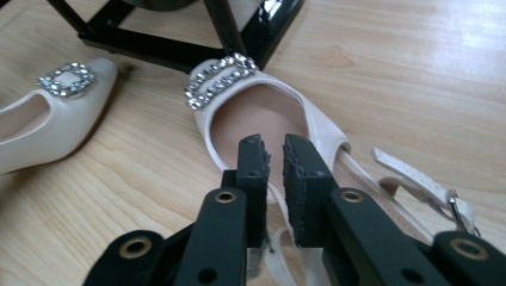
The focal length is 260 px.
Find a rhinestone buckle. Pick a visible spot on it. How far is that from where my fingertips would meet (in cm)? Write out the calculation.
Where the fingertips would meet: pixel (272, 157), depth: about 11.2 cm
Rhinestone buckle: pixel (199, 98), depth: about 18.2 cm
Ahead = object depth - fingertip depth = 18.2 - 11.2 = 7.0 cm
Right of the fingertips: about -4.6 cm
Down from the fingertips: about -3.8 cm
Distance = sqrt(ahead^2 + right^2 + down^2) = sqrt(7.0^2 + (-4.6)^2 + (-3.8)^2) = 9.2 cm
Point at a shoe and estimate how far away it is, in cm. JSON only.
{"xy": [49, 120], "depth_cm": 22.1}
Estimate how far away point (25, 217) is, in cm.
23.2
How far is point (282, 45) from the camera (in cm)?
24.9
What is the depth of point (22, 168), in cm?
22.9
